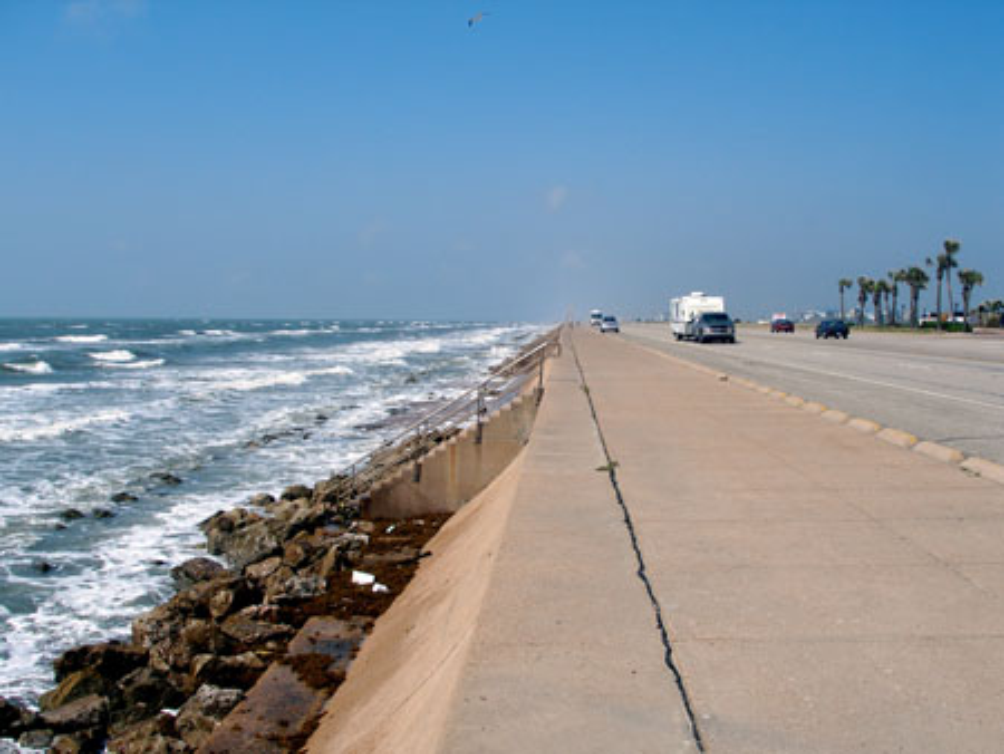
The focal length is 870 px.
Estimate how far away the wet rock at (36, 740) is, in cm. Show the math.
Edge pixels: (17, 740), (53, 740)
Real size ≈ 26.6 cm
Apparent size = 53 − 17 = 36 px
Depth = focal length × real size ÷ apparent size = 870 × 26.6 ÷ 36 = 642.8 cm
